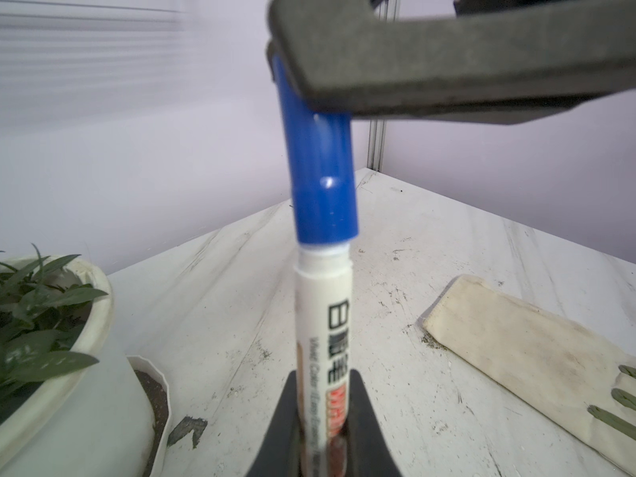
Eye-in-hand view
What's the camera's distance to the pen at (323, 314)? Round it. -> About 5 centimeters.
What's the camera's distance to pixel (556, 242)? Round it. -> About 44 centimeters.
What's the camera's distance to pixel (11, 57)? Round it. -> About 29 centimeters.
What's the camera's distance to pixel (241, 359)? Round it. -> About 29 centimeters.
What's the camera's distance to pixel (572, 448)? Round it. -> About 22 centimeters.
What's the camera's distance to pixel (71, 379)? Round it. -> About 13 centimeters.
